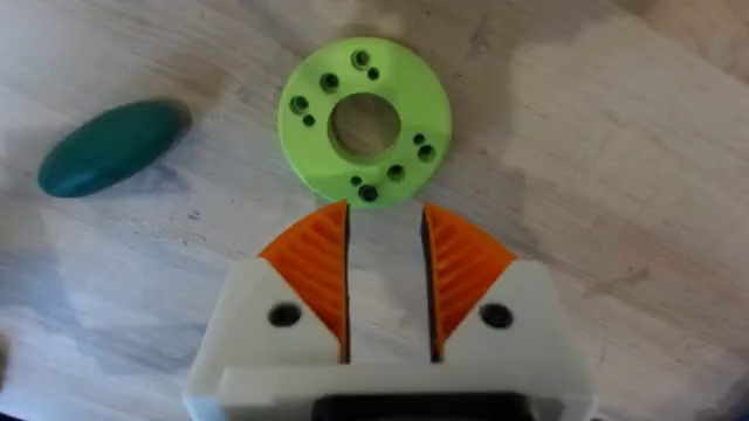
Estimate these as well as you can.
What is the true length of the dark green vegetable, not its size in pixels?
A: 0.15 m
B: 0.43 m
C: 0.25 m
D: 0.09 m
D
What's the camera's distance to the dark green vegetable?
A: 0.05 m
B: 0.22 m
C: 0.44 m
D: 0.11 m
B
